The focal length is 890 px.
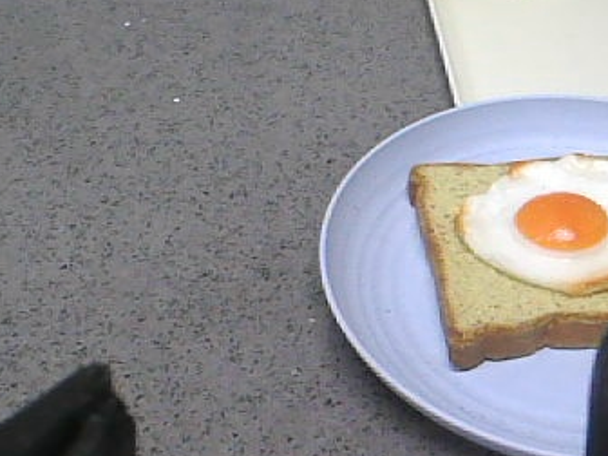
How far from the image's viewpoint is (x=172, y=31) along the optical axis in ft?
1.949

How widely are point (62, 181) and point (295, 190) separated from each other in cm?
12.4

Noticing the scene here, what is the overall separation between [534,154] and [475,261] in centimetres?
10.0

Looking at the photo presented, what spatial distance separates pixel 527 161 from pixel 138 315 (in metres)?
0.194

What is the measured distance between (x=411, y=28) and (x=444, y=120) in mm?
152

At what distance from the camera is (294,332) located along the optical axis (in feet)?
1.274

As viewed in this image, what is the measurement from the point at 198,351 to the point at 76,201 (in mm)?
127

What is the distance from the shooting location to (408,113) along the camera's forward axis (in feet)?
1.665

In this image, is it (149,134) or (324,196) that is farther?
(149,134)

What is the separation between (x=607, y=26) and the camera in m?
0.562

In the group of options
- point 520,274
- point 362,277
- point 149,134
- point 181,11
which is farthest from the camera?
point 181,11

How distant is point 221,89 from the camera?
538 millimetres

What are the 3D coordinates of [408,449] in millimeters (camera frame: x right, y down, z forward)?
(40, 85, 338)

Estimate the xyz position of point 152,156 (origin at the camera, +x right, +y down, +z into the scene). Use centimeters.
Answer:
(-8.2, -3.9, 49.1)

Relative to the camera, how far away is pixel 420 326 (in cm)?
37.8

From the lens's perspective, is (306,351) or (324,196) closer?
(306,351)

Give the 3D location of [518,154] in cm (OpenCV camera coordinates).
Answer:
(11.0, -3.8, 44.9)

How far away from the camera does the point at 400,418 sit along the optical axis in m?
0.349

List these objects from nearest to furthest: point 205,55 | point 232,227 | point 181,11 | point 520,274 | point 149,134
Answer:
point 520,274
point 232,227
point 149,134
point 205,55
point 181,11

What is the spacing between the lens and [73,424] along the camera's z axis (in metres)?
0.096

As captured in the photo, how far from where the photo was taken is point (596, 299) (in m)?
0.355

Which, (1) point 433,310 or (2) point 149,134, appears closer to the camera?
(1) point 433,310

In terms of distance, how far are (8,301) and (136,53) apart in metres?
0.216
